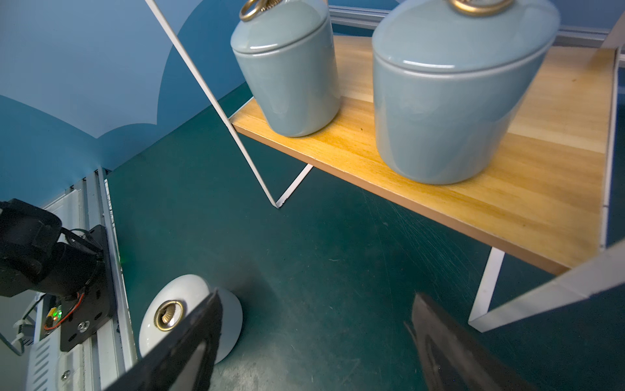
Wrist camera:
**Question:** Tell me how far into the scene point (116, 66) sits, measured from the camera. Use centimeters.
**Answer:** 50.7

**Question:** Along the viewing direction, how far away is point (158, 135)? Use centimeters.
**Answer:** 62.3

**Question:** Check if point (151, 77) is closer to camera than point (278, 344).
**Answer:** no

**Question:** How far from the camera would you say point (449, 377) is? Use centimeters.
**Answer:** 7.7

